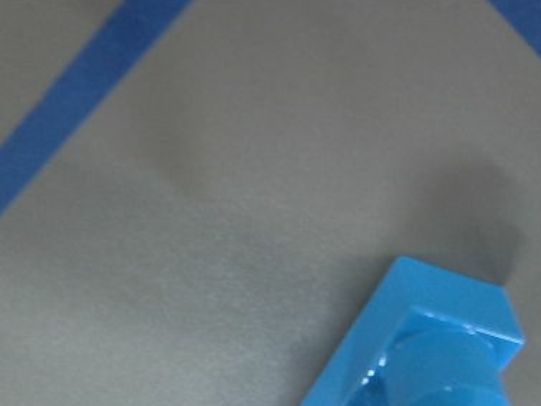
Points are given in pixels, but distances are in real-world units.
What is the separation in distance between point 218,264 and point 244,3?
0.230ft

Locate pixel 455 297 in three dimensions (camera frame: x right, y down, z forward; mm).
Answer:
(46, 24, 166)

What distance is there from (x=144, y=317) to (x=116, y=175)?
4.7 cm

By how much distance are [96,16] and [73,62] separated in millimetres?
12

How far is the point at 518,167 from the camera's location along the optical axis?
154 millimetres

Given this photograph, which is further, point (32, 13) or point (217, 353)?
point (217, 353)

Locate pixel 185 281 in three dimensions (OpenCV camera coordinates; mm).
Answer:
(-22, 20, 178)

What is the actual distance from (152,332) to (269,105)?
0.078m

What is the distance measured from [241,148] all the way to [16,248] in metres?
0.064

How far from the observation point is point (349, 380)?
0.177m

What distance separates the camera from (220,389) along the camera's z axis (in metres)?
0.203

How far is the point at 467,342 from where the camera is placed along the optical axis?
15.9 centimetres

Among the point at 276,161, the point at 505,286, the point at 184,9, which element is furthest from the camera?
the point at 505,286

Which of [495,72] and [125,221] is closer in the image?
[495,72]

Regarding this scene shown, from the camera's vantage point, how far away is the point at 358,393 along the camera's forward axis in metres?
0.174

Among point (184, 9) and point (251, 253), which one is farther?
point (251, 253)

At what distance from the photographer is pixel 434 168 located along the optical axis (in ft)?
0.509

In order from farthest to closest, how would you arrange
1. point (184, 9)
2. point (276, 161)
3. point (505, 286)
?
point (505, 286)
point (276, 161)
point (184, 9)

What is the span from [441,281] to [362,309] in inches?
0.97

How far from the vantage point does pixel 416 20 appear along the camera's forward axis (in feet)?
0.438

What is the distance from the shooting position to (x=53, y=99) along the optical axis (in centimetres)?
14.6

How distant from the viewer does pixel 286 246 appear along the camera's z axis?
17.0cm

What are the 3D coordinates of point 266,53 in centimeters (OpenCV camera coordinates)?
(-0.1, -3.1, 13.9)
